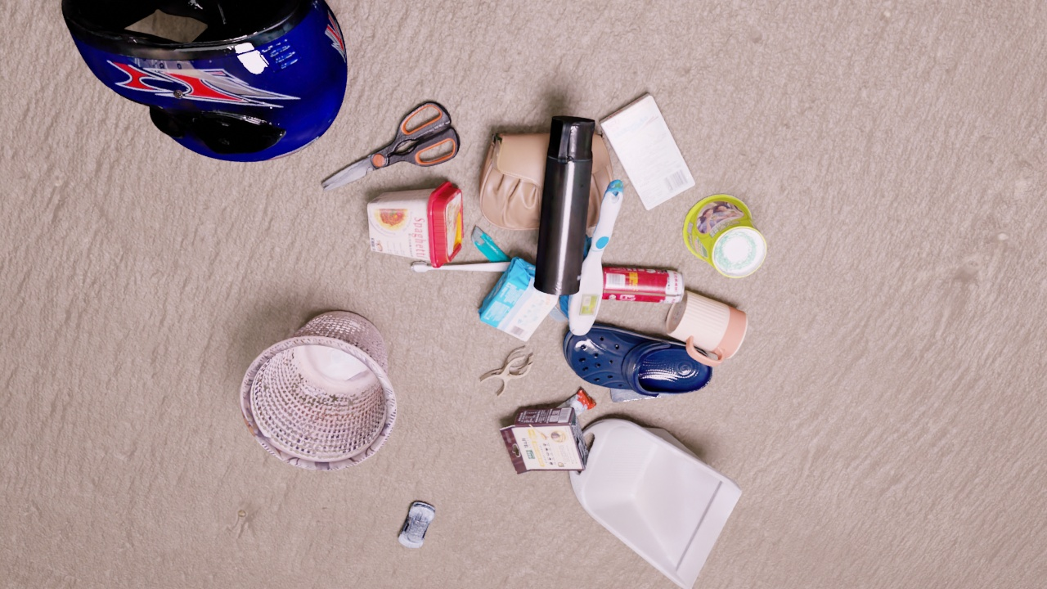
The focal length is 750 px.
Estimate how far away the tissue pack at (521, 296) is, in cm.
119.2
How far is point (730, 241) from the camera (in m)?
1.084
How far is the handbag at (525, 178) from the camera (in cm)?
111.3
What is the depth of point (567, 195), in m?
1.003
